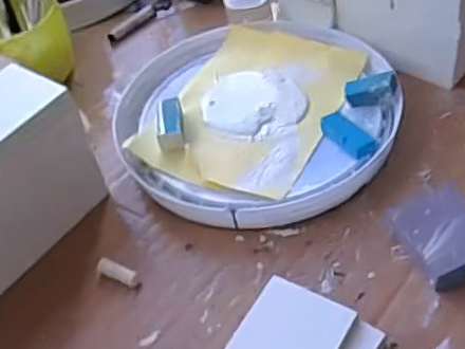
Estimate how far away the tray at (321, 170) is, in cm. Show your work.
Edge pixels: (112, 117), (402, 117)
Real size ≈ 31.9 cm
Size in pixels = 402 − 112 = 290 px
Focal length ≈ 630 px
Depth = focal length × real size ÷ size in pixels = 630 × 31.9 ÷ 290 = 69.3 cm
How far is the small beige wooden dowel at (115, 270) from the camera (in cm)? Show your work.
Edge pixels: (96, 265), (139, 282)
Real size ≈ 4.2 cm
Size in pixels = √((139 − 96)² + (282 − 265)²) = 46 px
Depth = focal length × real size ÷ size in pixels = 630 × 4.2 ÷ 46 = 57.5 cm
